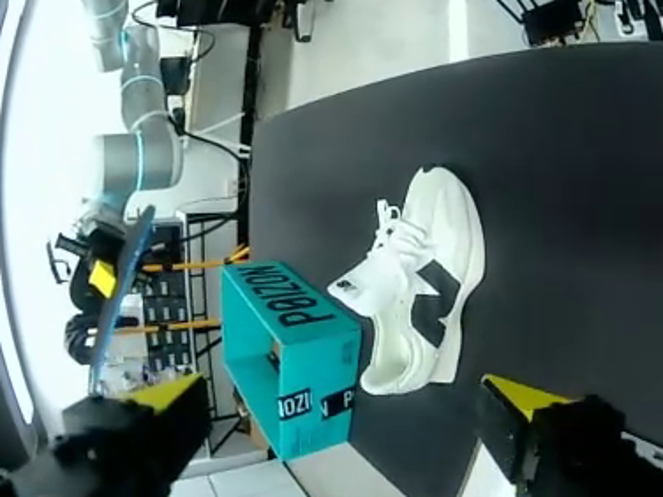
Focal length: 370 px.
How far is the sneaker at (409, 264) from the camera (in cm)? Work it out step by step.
True span ≈ 28.4 cm
Opposite edges: (374, 394), (437, 168)
Apparent span = √((437 - 374)² + (394 - 168)²) = 235 px
Depth = focal length × true span / apparent span = 370 × 28.4 / 235 = 44.7 cm
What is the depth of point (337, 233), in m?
0.711
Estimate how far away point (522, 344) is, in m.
0.377
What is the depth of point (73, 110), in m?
2.431
